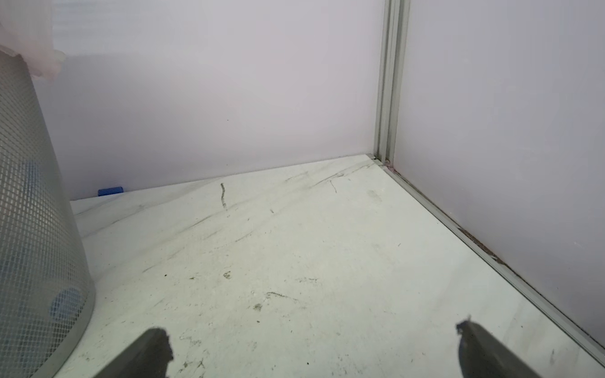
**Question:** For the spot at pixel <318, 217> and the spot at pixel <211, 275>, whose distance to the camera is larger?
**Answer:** the spot at pixel <318, 217>

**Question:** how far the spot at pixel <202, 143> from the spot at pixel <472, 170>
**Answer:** around 432 mm

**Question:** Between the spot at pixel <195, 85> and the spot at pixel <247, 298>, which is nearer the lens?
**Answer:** the spot at pixel <247, 298>

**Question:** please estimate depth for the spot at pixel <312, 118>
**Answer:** around 565 mm

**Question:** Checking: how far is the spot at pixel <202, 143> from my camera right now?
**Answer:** around 529 mm

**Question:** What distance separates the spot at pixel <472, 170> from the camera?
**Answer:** around 428 mm

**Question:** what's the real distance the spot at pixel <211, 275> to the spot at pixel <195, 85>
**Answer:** around 291 mm

